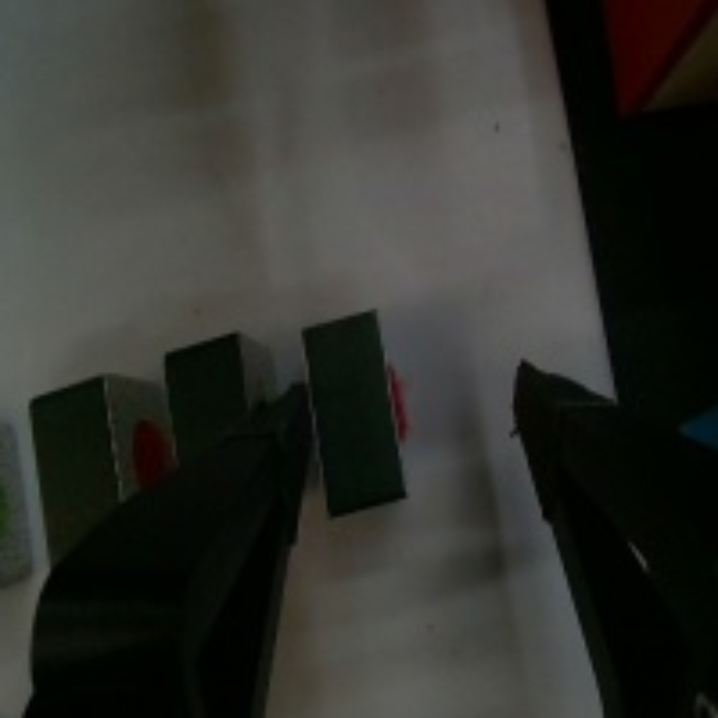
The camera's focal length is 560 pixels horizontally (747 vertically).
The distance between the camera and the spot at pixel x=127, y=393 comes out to 16 centimetres.
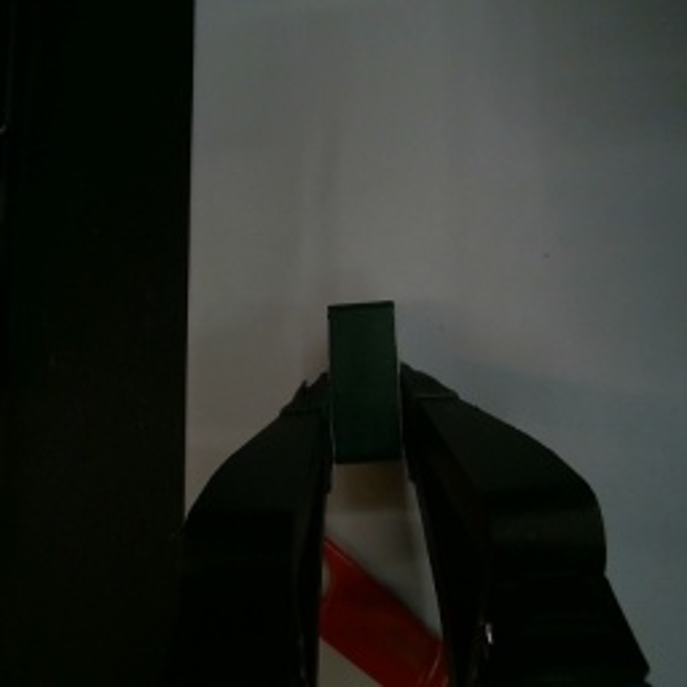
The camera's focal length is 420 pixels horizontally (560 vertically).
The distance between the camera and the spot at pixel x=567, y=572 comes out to 7 centimetres.
